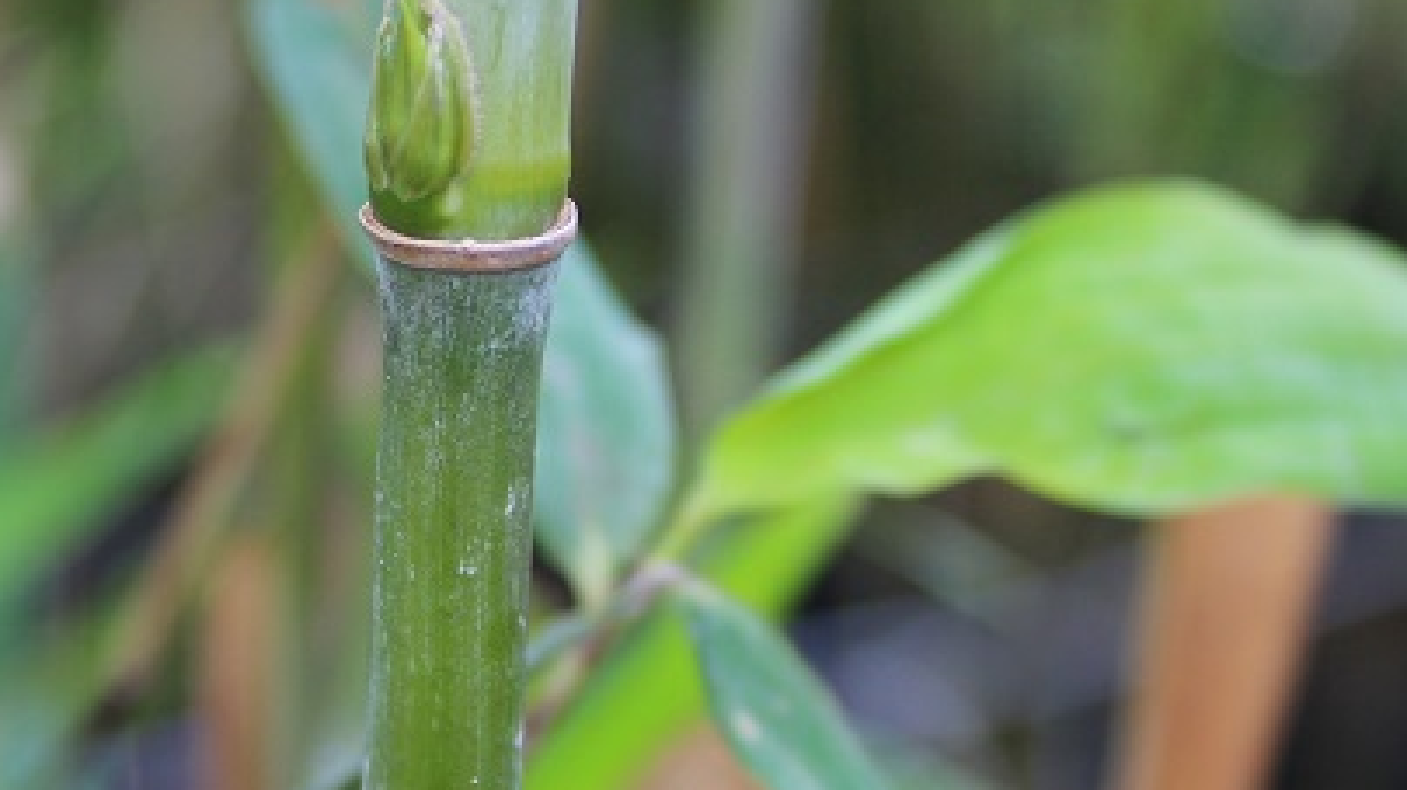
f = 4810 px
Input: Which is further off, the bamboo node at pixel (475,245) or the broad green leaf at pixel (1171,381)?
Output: broad green leaf
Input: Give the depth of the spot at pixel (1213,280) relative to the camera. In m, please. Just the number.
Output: 0.367
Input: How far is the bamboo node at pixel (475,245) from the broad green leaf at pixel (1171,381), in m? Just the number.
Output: 0.086
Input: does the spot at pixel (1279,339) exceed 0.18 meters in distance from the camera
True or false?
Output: true
